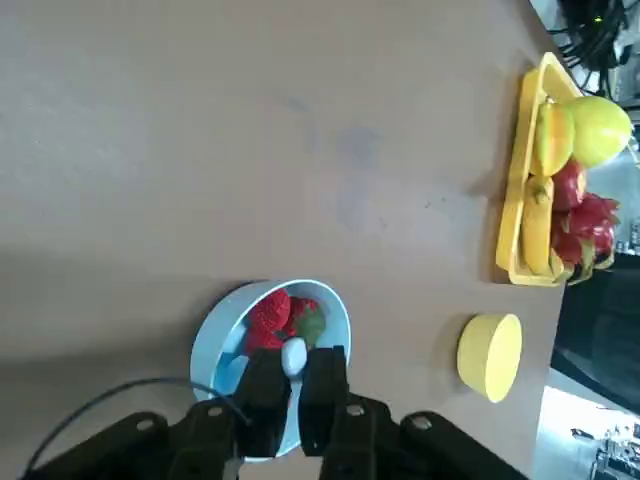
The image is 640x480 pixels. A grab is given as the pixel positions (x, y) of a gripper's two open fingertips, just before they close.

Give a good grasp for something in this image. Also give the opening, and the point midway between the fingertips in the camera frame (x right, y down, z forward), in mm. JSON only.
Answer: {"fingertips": [[99, 371], [111, 411]], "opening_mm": 26, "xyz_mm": [-124, 84, 218]}

